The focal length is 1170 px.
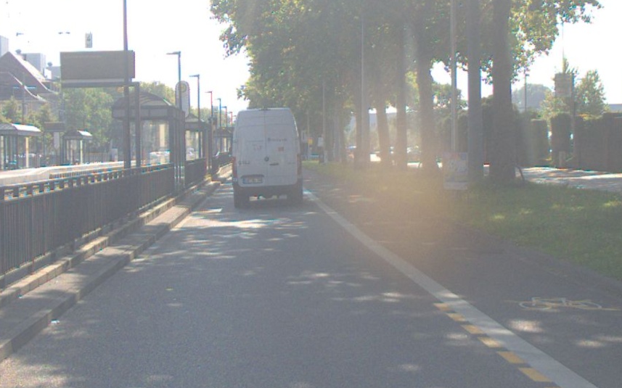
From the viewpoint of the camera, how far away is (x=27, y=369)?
26.9 feet

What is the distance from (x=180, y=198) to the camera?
34.5m

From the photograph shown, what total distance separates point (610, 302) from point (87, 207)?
26.3 feet

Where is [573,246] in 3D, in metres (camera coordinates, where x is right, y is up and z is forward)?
(3.54, -0.68, 15.96)

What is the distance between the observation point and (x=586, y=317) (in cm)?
1091

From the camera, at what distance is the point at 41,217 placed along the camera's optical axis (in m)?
13.3

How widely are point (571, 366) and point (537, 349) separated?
2.13ft

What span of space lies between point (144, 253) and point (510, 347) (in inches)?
388

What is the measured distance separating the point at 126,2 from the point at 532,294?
551 inches

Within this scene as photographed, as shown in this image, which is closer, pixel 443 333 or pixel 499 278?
pixel 443 333

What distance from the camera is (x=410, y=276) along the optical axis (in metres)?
14.5

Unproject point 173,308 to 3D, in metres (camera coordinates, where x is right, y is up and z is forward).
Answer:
(-1.36, -1.08, 11.58)

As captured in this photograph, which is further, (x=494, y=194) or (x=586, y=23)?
(x=586, y=23)

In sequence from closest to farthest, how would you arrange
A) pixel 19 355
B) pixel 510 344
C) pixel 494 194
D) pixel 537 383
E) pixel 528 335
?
pixel 537 383 < pixel 19 355 < pixel 510 344 < pixel 528 335 < pixel 494 194

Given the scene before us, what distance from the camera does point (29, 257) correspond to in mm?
12618

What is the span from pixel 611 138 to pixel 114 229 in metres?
37.1

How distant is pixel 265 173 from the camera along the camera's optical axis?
31.7m

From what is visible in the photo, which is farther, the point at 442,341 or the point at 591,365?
the point at 442,341

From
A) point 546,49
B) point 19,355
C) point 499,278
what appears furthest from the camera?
point 546,49

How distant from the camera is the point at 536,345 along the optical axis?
9.62m

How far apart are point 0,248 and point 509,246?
9.10m

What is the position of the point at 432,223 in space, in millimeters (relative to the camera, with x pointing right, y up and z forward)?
(2453, -568, 23781)

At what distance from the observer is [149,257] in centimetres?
1768
